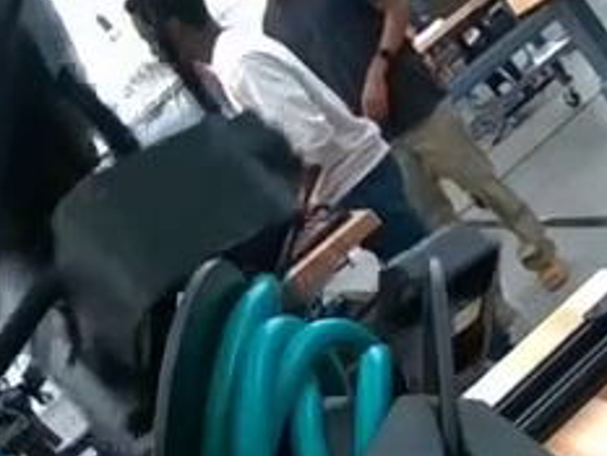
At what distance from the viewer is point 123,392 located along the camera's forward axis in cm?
21.8

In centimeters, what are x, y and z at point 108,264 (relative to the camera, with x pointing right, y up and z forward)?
(-4.4, -0.9, 19.5)

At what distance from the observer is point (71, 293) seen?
213 millimetres

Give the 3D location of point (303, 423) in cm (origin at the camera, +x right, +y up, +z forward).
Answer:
(0.0, -2.8, 11.8)

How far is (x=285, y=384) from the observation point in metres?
0.118

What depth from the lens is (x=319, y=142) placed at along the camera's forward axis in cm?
256.3

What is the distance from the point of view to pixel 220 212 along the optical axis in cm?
19.6

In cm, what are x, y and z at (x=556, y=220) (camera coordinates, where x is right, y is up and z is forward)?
(115.2, 3.4, 373.5)

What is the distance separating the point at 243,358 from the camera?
116mm

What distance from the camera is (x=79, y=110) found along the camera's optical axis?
0.786ft

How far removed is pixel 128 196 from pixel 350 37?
2.708 m

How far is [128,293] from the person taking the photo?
0.631 feet

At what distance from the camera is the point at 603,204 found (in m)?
3.487
